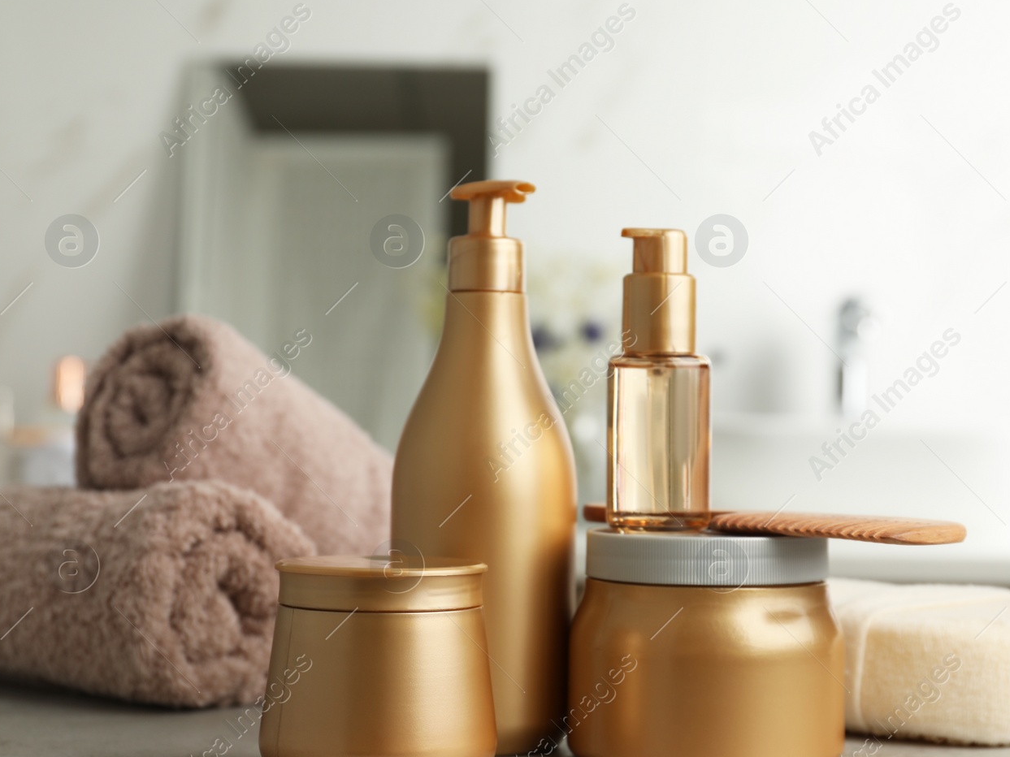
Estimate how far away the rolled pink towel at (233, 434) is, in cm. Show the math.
Opposite edges: (85, 388), (392, 471)
True size ≈ 17.9 cm
Size in pixels = √((392 - 85)² + (471 - 388)²) = 318 px
Focal length ≈ 1100 px
Depth = focal length · true size / size in pixels = 1100 · 17.9 / 318 = 61.9 cm
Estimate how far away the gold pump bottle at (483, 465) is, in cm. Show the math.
Opposite edges: (497, 180), (497, 753)
True size ≈ 23.8 cm
Size in pixels = 753 - 180 = 573 px
Depth = focal length · true size / size in pixels = 1100 · 23.8 / 573 = 45.7 cm
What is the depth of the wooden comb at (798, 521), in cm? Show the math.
Opposite edges: (583, 511), (964, 535)
True size ≈ 14.2 cm
Size in pixels = √((964 - 583)² + (535 - 511)²) = 382 px
Depth = focal length · true size / size in pixels = 1100 · 14.2 / 382 = 40.9 cm
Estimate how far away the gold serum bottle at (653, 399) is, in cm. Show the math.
Opposite edges: (656, 228), (656, 531)
True size ≈ 12.7 cm
Size in pixels = 531 - 228 = 303 px
Depth = focal length · true size / size in pixels = 1100 · 12.7 / 303 = 46.1 cm
